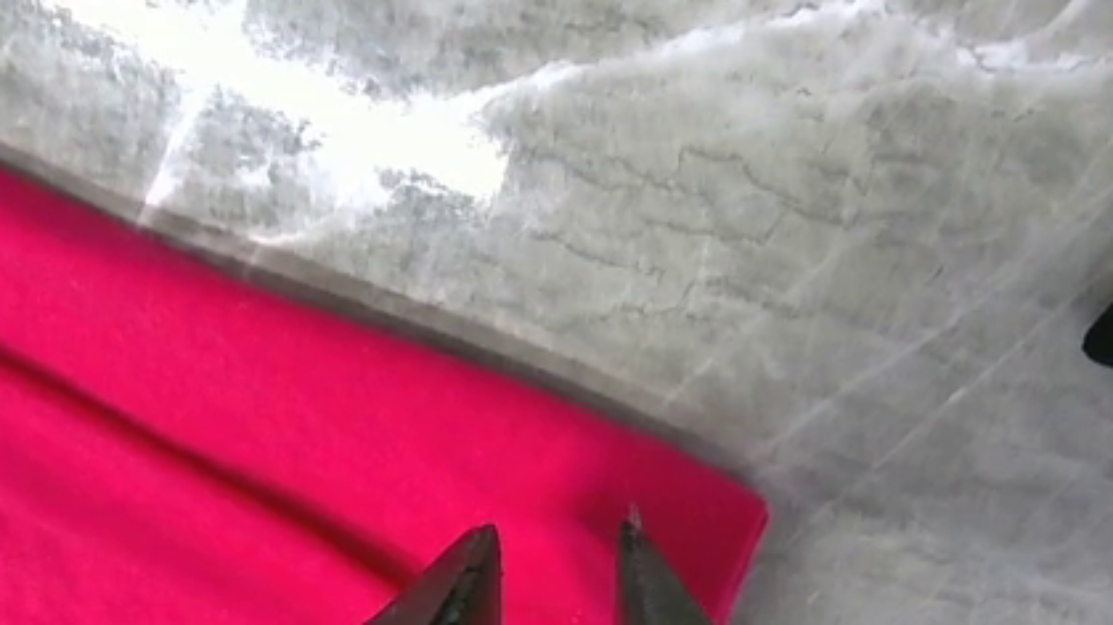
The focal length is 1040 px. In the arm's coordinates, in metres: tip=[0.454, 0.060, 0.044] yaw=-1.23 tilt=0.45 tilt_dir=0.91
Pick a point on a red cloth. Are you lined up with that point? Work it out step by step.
Red cloth: pixel (67, 483)
Going straight down, the gripper lands at: (596, 469)
Gap right in the image: about -0.108 m
Gap up in the image: about -0.020 m
Image right, in the arm's axes = (cos(yaw), sin(yaw)) = (cos(-1.23), sin(-1.23)) = (0.334, -0.942)
Image up, in the arm's axes = (-sin(yaw), cos(yaw)) = (0.942, 0.334)
Move = gap right * image right + gap up * image up = -0.108 * (0.334, -0.942) + (-0.020) * (0.942, 0.334) = (-0.055, 0.095) m
Goal = tip + move = (0.454, 0.060) + (-0.055, 0.095) = (0.399, 0.155) m
Distance to move = sqrt((-0.055)^2 + 0.095^2) = 0.110 m
Lined up (within 0.02 m)? 0.110 >= 0.02, so no
